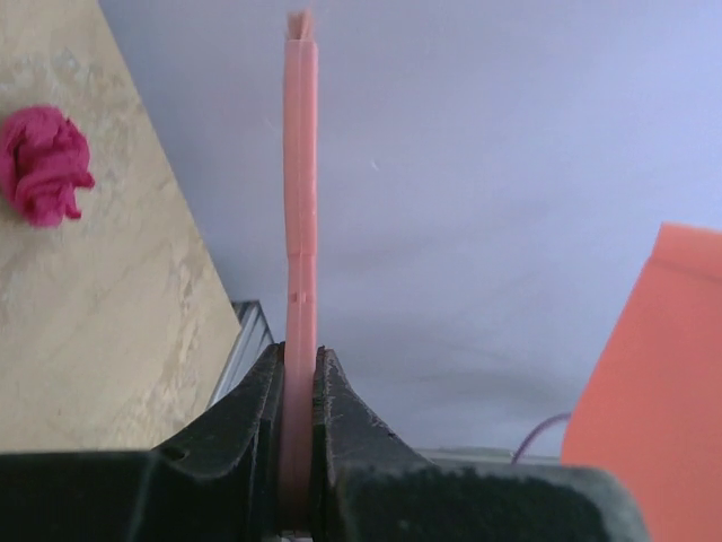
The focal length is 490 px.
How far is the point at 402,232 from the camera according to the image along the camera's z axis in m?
0.486

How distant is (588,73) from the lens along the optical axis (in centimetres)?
36.6

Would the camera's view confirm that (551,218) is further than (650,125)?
Yes

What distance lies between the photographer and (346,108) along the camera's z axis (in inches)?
16.01

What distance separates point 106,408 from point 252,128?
10.15 inches

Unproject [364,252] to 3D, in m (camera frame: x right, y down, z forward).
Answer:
(0.003, -0.020, 0.510)

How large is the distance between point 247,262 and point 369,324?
0.163 metres

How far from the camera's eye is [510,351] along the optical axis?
58.3cm

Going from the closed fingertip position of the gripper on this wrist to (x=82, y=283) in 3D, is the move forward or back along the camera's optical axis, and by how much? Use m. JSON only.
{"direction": "forward", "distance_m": 0.168}

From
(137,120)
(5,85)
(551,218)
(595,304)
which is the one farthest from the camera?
(595,304)

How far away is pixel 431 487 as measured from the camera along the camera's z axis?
0.108 feet

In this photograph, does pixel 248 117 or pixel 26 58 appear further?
pixel 248 117

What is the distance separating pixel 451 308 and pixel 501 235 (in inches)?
4.40

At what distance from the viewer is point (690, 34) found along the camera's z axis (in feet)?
1.124

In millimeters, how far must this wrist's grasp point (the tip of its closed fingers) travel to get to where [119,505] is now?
117

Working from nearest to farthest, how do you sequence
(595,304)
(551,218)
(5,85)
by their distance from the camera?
(5,85) < (551,218) < (595,304)

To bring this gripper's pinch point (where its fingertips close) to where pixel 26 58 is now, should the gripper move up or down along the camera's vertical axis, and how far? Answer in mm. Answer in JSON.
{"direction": "up", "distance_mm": 153}

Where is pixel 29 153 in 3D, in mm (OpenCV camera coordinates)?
(-180, -64, 250)

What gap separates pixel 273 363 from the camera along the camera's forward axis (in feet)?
0.407

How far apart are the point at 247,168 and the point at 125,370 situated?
21.1 cm

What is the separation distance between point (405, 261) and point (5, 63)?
0.369 metres

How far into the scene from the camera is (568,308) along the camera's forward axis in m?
0.528

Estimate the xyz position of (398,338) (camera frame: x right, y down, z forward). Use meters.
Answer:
(0.045, 0.081, 0.591)

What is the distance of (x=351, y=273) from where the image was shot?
0.533 m

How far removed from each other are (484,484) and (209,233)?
1.643ft

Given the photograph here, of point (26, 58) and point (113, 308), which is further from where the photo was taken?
point (113, 308)

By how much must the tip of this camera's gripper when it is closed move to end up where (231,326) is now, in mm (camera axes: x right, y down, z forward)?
(-126, 36, 382)
